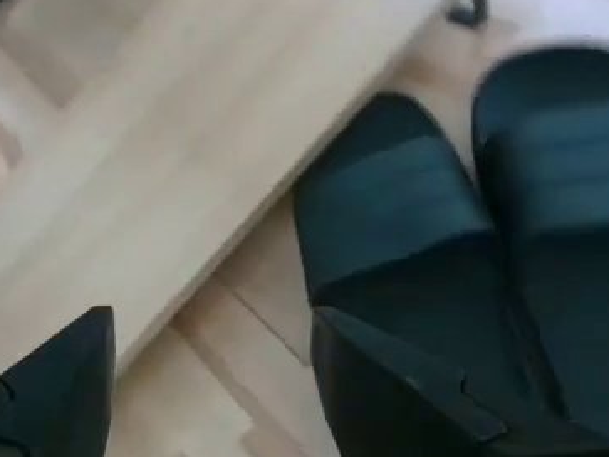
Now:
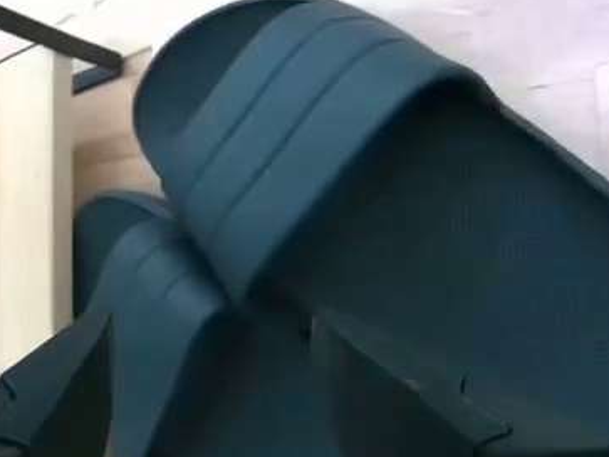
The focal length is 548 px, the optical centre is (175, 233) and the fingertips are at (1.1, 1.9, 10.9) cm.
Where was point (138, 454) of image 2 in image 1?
[335, 276]
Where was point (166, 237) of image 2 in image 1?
[454, 166]
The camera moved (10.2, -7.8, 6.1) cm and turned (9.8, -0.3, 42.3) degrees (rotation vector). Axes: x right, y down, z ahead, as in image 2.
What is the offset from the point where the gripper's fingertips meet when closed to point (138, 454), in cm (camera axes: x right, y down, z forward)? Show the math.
Match in image 1: (335, 276)
Lens distortion: small
Corrected for the turn = (335, 276) rotated by (-9.8, 0.3, -42.3) degrees = (360, 241)
Parallax in x = 360 − 138 = 222 px
Pixels from centre = 360 − 175 = 185 px
Depth = (focal length × move right − pixels from centre × move ahead) ÷ parallax = (548 × 10.2 − 185 × 6.1) ÷ 222 = (5589.6 − 1128.5) ÷ 222 = 4461.1 ÷ 222 = 20.1 cm
Right of the camera = (x − centre x) × depth ÷ focal length = (138 − 175) × 20.1 ÷ 548 = -1.4 cm
Down from the camera = (y − centre y) × depth ÷ focal length = (454 − 233) × 20.1 ÷ 548 = 8.1 cm
From the fingertips = (right, down, depth) − fingertips = (-1.4, 8.1, 20.1) − (1.1, 1.9, 10.9) = (-2.5, 6.2, 9.2) cm
Is that point where the fingertips would close? no
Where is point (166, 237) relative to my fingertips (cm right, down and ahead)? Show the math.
Match in image 1: (454, 166)
Lens distortion: small
Corrected for the turn = (454, 166) rotated by (-9.8, 0.3, -42.3) degrees = (366, 86)
Parallax in x = 366 − 166 = 200 px
Pixels from centre = 366 − 175 = 191 px
Depth = (focal length × move right − pixels from centre × move ahead) ÷ parallax = (548 × 10.2 − 191 × 6.1) ÷ 200 = (5589.6 − 1165.1) ÷ 200 = 4424.5 ÷ 200 = 22.1 cm
Right of the camera = (x − centre x) × depth ÷ focal length = (166 − 175) × 22.1 ÷ 548 = -0.4 cm
Down from the camera = (y − centre y) × depth ÷ focal length = (237 − 233) × 22.1 ÷ 548 = 0.2 cm
From the fingertips = (right, down, depth) − fingertips = (-0.4, 0.2, 22.1) − (1.1, 1.9, 10.9) = (-1.5, -1.7, 11.2) cm
Is that point where the fingertips would close? no
